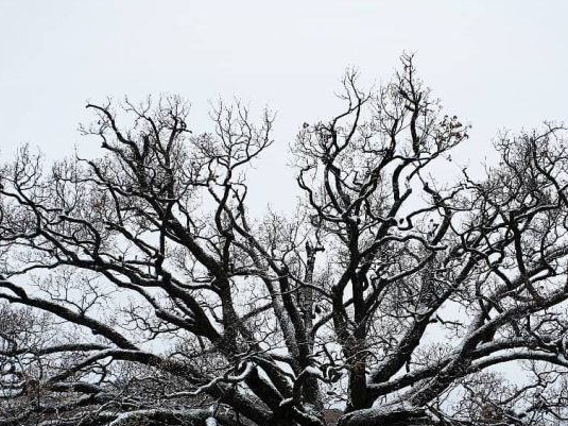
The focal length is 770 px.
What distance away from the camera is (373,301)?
20303mm

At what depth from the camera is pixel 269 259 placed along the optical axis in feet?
66.2

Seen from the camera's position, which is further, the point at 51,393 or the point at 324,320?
the point at 324,320

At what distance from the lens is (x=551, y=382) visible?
761 inches

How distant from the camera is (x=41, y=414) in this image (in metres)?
17.9

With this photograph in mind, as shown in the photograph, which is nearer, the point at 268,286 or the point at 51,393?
the point at 51,393

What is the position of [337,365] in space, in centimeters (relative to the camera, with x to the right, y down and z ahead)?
(124, 358, 1767)

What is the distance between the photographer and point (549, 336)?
60.7 ft

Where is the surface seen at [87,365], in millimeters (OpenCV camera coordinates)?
(-4751, 3713, 18400)

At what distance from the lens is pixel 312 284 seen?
21.1 m

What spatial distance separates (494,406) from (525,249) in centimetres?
425

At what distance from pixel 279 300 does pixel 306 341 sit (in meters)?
2.05

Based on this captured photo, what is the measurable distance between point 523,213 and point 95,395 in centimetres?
1149

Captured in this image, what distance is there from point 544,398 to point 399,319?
4.11m

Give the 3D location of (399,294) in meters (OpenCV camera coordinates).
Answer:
(3.10, 2.20, 20.37)

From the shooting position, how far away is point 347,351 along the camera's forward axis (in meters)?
18.4

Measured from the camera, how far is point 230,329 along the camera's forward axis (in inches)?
776

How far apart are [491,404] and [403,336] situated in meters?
2.92

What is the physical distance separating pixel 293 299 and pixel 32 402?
24.4 ft

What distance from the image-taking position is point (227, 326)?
790 inches
